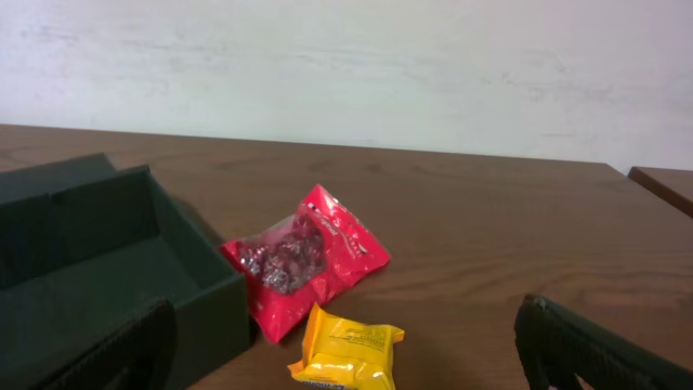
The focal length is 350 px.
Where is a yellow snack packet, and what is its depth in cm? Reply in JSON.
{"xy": [344, 363], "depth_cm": 24.1}
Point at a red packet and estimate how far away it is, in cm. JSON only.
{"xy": [304, 261], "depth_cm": 30.9}
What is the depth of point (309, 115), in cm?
59.4
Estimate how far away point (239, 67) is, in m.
0.549
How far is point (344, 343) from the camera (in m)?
0.252
